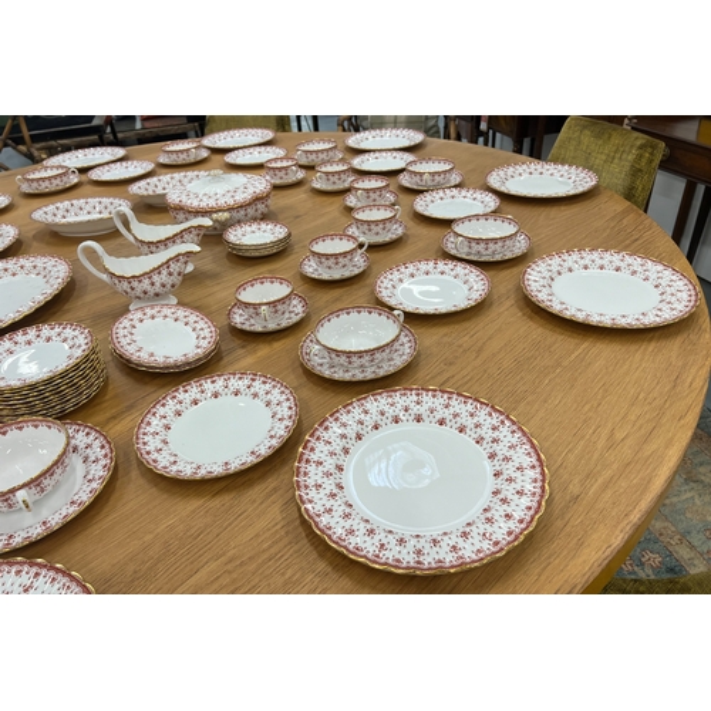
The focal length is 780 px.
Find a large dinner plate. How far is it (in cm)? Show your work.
Pixel: (420, 481)
Opposite edges: (295, 472), (545, 487)
Size in pixels = √((545 - 295)² + (487 - 472)²) = 250 px
True size ≈ 29.9 cm
Depth = focal length · true size / size in pixels = 780 · 29.9 / 250 = 93.3 cm
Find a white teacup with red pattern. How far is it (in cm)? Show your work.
Pixel: (336, 250)
Opposite edges: (310, 253), (367, 248)
Size in pixels = √((367 - 310)² + (253 - 248)²) = 57 px
True size ≈ 9.7 cm
Depth = focal length · true size / size in pixels = 780 · 9.7 / 57 = 132.7 cm
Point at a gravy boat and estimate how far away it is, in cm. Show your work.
Pixel: (141, 272)
Opposite edges: (80, 260), (182, 276)
Size in pixels = √((182 - 80)² + (276 - 260)²) = 103 px
True size ≈ 16.7 cm
Depth = focal length · true size / size in pixels = 780 · 16.7 / 103 = 126.5 cm
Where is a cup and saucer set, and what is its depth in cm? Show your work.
Pixel: (359, 344)
Opposite edges: (299, 351), (415, 336)
Size in pixels = √((415 - 299)² + (351 - 336)²) = 117 px
True size ≈ 16.9 cm
Depth = focal length · true size / size in pixels = 780 · 16.9 / 117 = 112.7 cm
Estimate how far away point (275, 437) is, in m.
0.98
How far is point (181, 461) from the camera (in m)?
0.97
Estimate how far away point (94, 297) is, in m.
1.34
